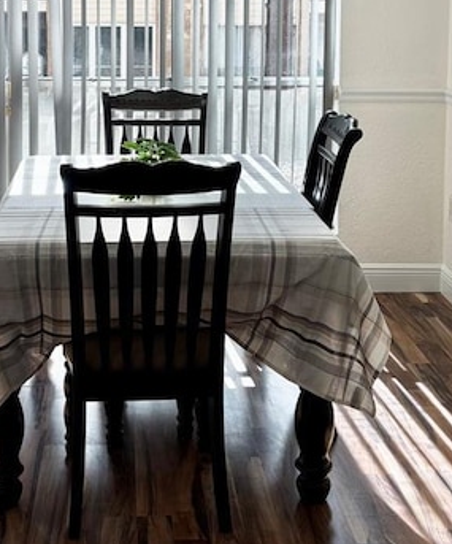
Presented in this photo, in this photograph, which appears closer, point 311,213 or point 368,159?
point 311,213

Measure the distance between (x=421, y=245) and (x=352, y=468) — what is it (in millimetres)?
2118

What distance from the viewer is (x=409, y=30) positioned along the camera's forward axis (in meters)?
4.96

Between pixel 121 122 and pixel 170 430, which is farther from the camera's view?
pixel 121 122

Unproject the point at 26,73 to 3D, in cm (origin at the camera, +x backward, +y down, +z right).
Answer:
(-488, -97, -98)

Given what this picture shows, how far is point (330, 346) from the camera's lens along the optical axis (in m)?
2.89

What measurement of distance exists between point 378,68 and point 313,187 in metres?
1.44

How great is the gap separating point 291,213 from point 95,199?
623 millimetres

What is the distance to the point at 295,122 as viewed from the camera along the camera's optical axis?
503 centimetres

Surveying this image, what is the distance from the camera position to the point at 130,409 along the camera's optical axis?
3.72m

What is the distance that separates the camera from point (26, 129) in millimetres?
4950

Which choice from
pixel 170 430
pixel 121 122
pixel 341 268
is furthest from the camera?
pixel 121 122

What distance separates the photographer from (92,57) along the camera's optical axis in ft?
16.0

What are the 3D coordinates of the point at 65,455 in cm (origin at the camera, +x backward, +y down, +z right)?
(-335, 58, -52)

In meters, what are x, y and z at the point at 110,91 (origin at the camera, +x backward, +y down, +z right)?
(-4.92, -0.88, -0.57)

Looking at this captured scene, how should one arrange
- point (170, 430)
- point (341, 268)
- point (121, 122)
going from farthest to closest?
point (121, 122) > point (170, 430) > point (341, 268)

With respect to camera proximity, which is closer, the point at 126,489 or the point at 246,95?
the point at 126,489

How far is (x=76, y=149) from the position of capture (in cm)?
499

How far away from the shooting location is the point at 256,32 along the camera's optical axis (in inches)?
194

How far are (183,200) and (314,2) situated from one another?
2.08 m

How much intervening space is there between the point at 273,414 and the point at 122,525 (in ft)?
3.02

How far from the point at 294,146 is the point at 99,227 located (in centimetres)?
263

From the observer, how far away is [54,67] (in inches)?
191
